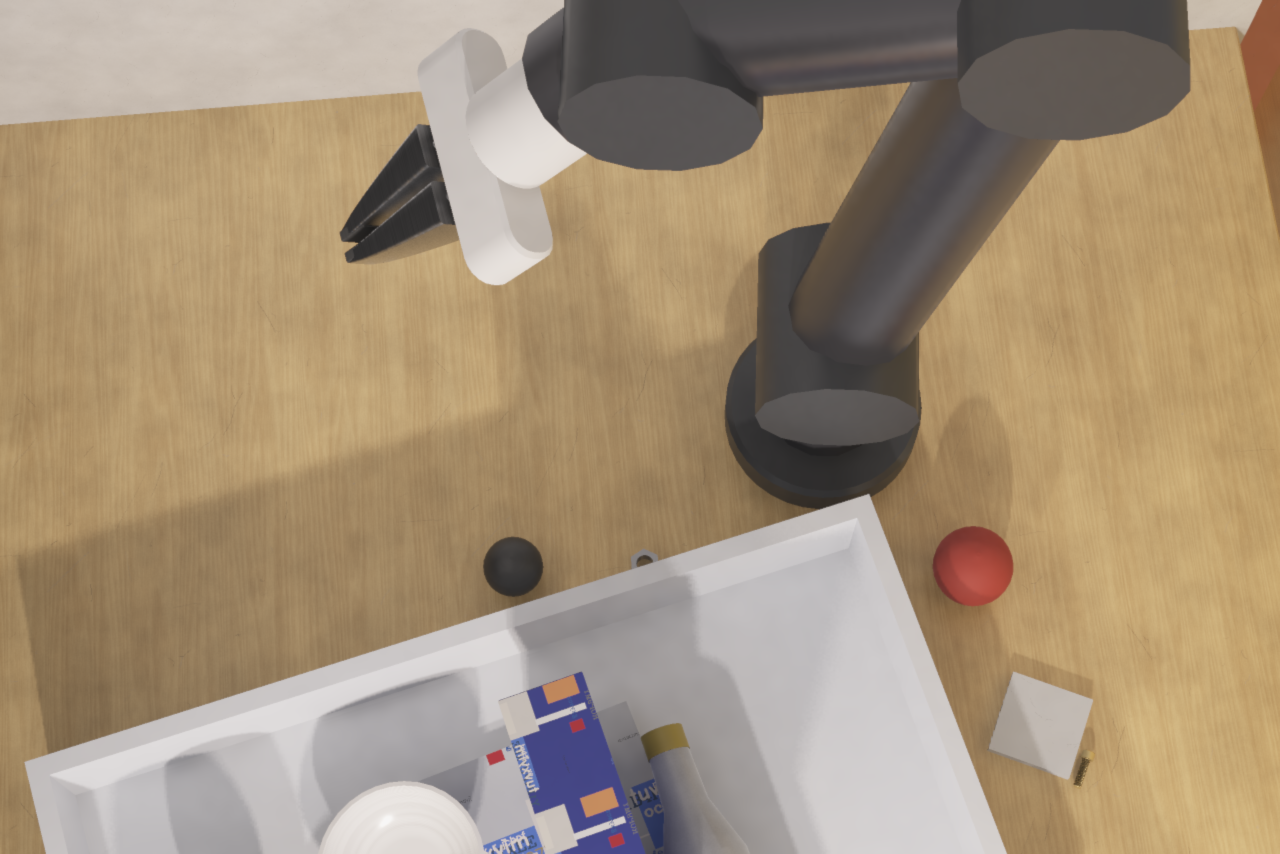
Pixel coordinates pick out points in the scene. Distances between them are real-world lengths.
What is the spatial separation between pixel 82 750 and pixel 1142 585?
2.460 feet

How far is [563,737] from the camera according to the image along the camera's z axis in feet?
4.587

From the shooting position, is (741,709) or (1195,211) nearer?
(741,709)

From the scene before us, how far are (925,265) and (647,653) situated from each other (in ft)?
1.395

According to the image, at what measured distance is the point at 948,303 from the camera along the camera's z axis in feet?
5.513

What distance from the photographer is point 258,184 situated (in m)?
1.717

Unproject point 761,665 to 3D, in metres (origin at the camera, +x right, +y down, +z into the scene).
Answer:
(0.086, 0.169, 1.583)

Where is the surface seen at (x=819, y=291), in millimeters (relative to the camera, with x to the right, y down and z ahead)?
(112, -84, 1386)

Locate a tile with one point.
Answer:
[1040, 725]

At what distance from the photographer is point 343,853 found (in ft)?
4.946

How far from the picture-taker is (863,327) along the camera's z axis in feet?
4.519

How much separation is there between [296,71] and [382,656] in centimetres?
47.3

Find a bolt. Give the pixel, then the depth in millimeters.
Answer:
(1083, 768), 1553 millimeters

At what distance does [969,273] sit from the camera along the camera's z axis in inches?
66.49

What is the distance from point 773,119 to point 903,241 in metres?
0.489

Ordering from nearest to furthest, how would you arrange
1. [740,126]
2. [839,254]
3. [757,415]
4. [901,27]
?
[901,27], [740,126], [839,254], [757,415]

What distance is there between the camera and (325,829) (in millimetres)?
1545

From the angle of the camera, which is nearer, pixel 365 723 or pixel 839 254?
pixel 839 254

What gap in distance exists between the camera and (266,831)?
154.4 cm
